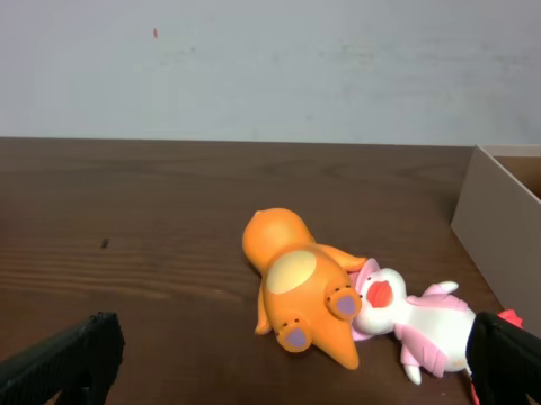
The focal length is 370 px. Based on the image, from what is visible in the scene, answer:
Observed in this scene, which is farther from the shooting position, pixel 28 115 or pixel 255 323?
pixel 28 115

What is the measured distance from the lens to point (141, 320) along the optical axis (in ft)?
1.006

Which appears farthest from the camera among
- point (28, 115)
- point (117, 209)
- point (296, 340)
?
point (28, 115)

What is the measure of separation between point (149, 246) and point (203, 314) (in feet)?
0.371

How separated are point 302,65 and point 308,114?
0.076m

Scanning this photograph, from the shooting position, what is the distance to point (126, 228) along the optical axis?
0.414m

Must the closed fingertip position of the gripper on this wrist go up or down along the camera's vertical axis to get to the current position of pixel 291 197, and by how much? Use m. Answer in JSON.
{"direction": "up", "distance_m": 0.040}

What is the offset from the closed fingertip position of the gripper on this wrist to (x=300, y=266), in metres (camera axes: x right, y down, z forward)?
(0.017, 0.011, 0.162)

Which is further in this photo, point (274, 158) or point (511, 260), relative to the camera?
point (274, 158)

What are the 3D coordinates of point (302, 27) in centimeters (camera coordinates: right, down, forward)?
(4.6, -24.9, 51.7)

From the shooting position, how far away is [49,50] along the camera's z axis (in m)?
0.558

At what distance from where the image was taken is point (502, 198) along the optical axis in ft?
1.025

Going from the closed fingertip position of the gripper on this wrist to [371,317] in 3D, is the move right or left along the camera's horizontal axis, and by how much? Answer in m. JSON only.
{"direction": "right", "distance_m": 0.068}

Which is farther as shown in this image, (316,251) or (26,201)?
(26,201)

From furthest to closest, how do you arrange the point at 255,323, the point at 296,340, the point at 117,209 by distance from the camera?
the point at 117,209 > the point at 255,323 > the point at 296,340

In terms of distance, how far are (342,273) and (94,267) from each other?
24.7 centimetres

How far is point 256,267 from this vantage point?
322 millimetres

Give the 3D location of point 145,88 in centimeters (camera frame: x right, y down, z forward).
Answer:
(-19.4, -17.9, 58.0)

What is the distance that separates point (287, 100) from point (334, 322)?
0.409 metres

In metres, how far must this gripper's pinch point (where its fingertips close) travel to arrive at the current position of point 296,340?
0.155

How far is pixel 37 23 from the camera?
53.9 centimetres

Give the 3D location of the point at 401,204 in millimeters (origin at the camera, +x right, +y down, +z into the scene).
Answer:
(164, 2, 450)

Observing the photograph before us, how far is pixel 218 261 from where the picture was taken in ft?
1.200

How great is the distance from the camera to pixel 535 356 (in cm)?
6.8

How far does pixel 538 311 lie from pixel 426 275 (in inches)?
3.75

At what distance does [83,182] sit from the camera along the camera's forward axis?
504 mm

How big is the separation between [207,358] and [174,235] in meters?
0.161
